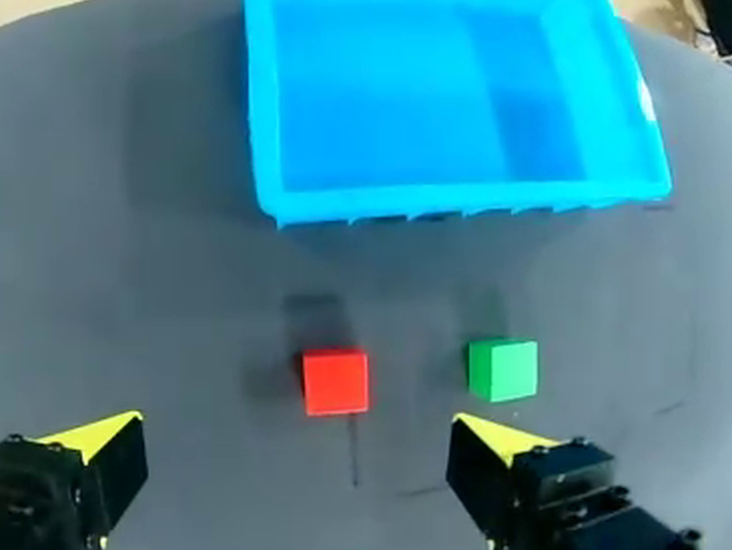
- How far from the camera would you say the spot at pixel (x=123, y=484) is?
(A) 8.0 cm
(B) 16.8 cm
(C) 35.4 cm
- (A)
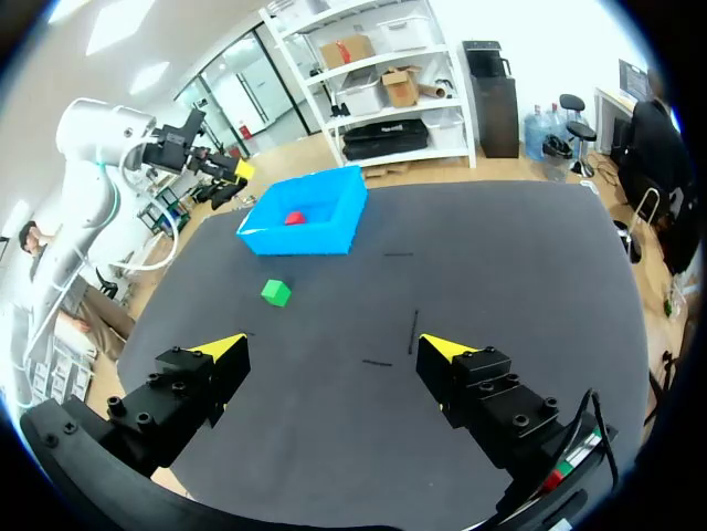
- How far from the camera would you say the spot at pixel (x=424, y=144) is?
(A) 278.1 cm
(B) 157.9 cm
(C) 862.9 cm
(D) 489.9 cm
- (B)
